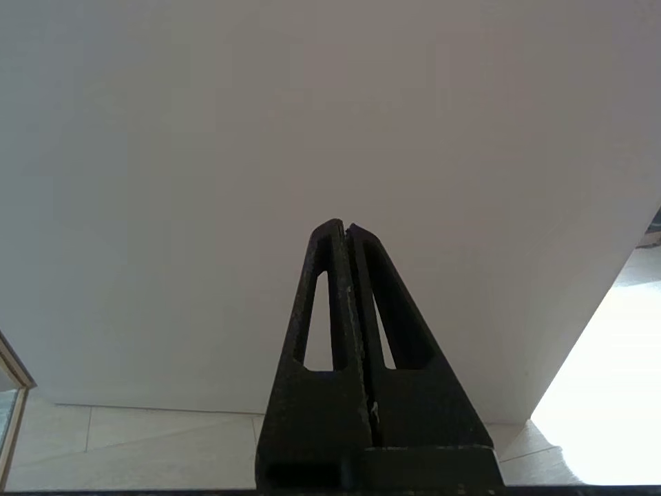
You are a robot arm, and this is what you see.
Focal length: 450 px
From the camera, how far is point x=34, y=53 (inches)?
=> 15.9 inches.
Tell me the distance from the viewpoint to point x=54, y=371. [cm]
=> 74.4 centimeters.
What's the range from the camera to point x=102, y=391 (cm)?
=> 78.5 centimeters.
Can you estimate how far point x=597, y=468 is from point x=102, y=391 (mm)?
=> 923 millimeters.
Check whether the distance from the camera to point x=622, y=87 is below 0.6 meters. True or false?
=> True.
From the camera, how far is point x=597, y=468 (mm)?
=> 838 millimeters.
